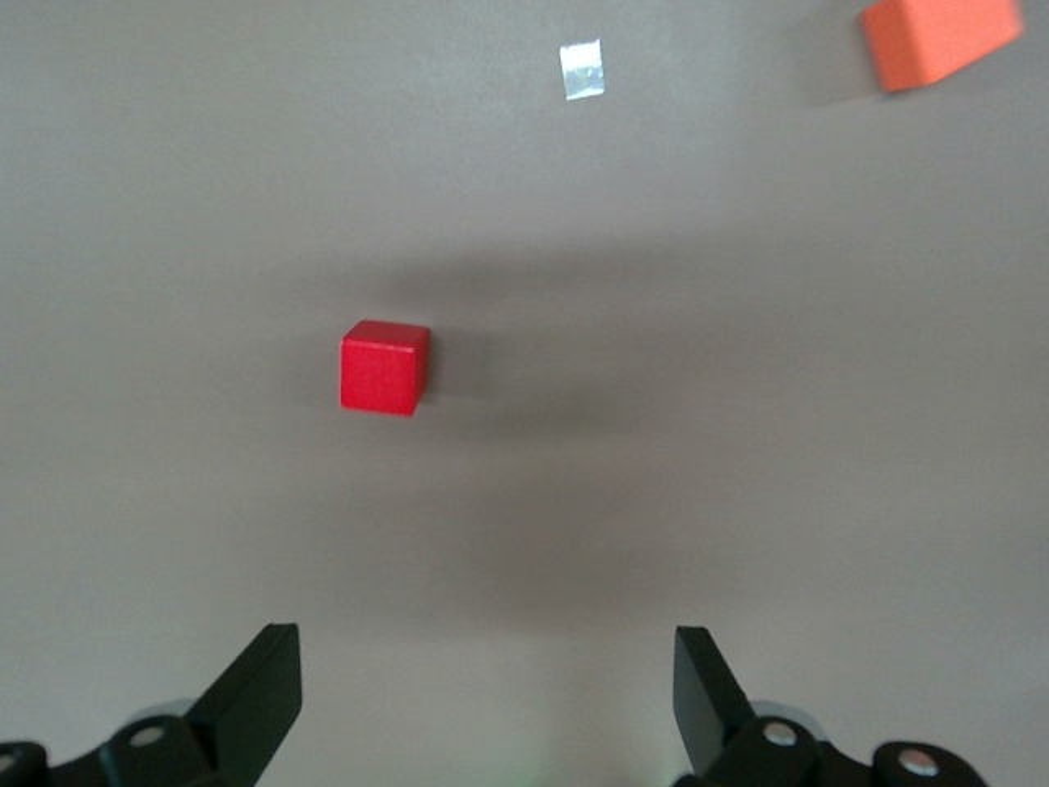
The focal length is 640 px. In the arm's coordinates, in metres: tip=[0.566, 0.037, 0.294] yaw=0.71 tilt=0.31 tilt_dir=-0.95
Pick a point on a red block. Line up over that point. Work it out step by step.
Red block: pixel (387, 366)
Going straight down, the gripper lands at: (525, 320)
Offset right in the image ≈ -0.088 m
Offset up in the image ≈ -0.017 m
Image right, in the arm's axes = (cos(yaw), sin(yaw)) = (cos(0.71), sin(0.71)) = (0.758, 0.652)
Image up, in the arm's axes = (-sin(yaw), cos(yaw)) = (-0.652, 0.758)
Move = offset right · image right + offset up · image up = -0.088 · (0.758, 0.652) + (-0.017) · (-0.652, 0.758) = (-0.056, -0.070) m
New position = tip + move = (0.566, 0.037) + (-0.056, -0.070) = (0.510, -0.033) m
Length of the move = √((-0.056)² + (-0.070)²) = 0.090 m
Already lined up (within 0.02 m)? 0.090 ≥ 0.02, so no
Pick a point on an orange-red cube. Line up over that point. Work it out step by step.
Orange-red cube: pixel (938, 36)
Going straight down, the gripper lands at: (525, 320)
Offset right in the image ≈ 0.225 m
Offset up in the image ≈ 0.165 m
Image right, in the arm's axes = (cos(yaw), sin(yaw)) = (cos(0.71), sin(0.71)) = (0.758, 0.652)
Image up, in the arm's axes = (-sin(yaw), cos(yaw)) = (-0.652, 0.758)
Move = offset right · image right + offset up · image up = 0.225 · (0.758, 0.652) + 0.165 · (-0.652, 0.758) = (0.063, 0.272) m
New position = tip + move = (0.566, 0.037) + (0.063, 0.272) = (0.629, 0.309) m
Length of the move = √(0.063² + 0.272²) = 0.279 m
Already lined up (within 0.02 m)? 0.279 ≥ 0.02, so no
